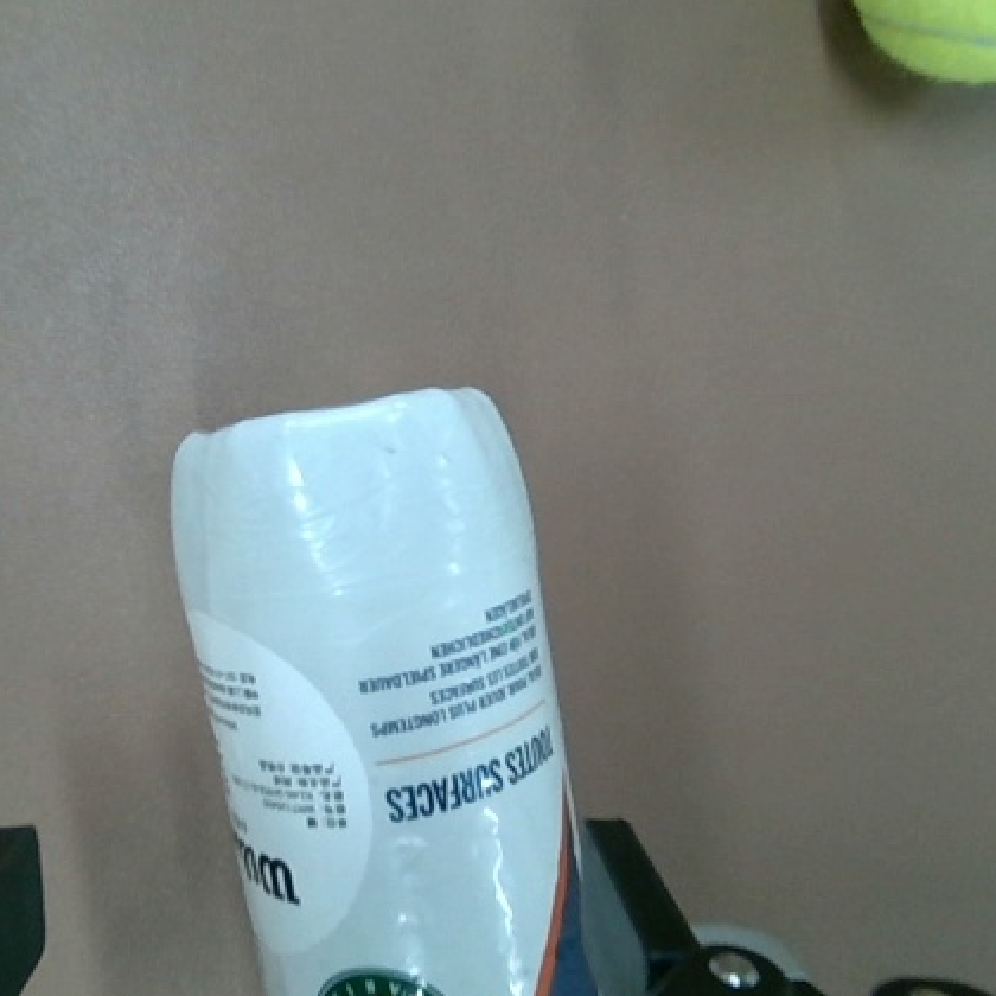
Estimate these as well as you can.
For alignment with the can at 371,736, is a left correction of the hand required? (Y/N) N
